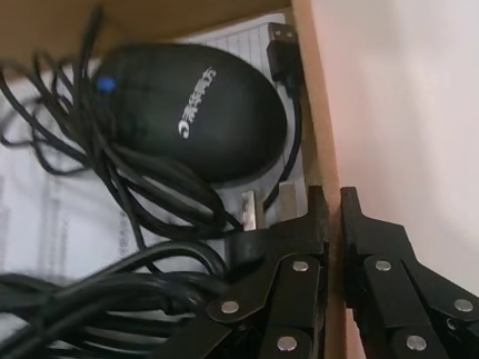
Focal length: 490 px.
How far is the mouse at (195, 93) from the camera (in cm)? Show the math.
True size ~ 4.8 cm
Edge pixels: (168, 156), (215, 48)
Apparent size = sqrt((215 - 168)**2 + (156 - 48)**2) = 118 px
Depth = focal length * true size / apparent size = 490 * 4.8 / 118 = 19.9 cm
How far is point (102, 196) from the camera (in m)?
0.223
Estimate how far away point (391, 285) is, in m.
0.106
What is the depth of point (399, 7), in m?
0.229
